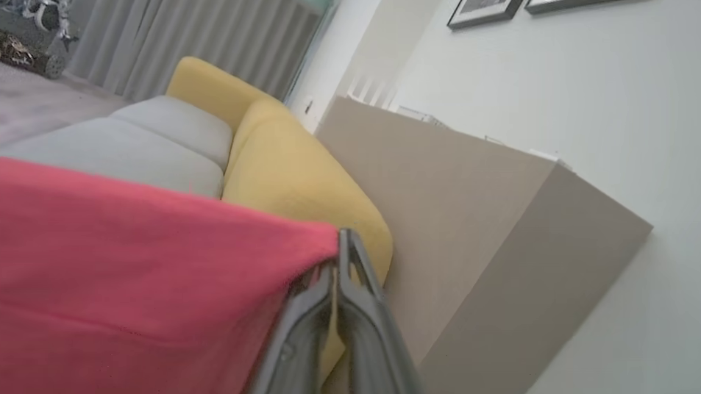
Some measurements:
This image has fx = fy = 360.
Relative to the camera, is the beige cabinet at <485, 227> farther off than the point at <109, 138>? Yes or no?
No

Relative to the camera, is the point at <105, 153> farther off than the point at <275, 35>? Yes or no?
No

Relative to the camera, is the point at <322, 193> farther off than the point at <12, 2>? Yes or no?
No

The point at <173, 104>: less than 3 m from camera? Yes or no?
Yes

